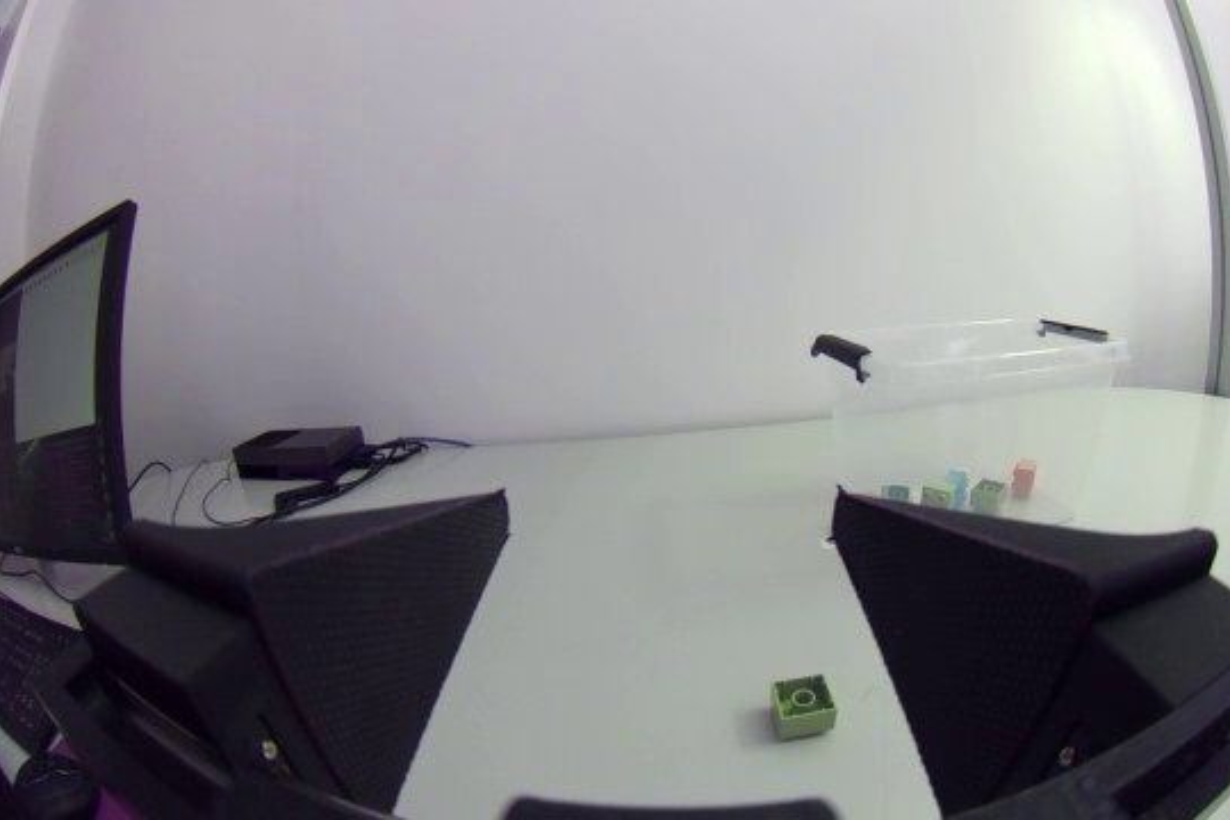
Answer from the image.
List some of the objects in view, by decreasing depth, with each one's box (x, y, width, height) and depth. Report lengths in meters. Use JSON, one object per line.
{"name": "black rectangular box", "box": [232, 426, 132, 55], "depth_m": 0.652}
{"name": "green toy block", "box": [970, 478, 37, 37], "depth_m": 0.372}
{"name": "green toy block", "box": [920, 478, 34, 30], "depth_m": 0.371}
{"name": "clear plastic bin", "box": [813, 319, 317, 205], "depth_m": 0.343}
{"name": "green toy block", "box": [772, 674, 64, 66], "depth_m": 0.238}

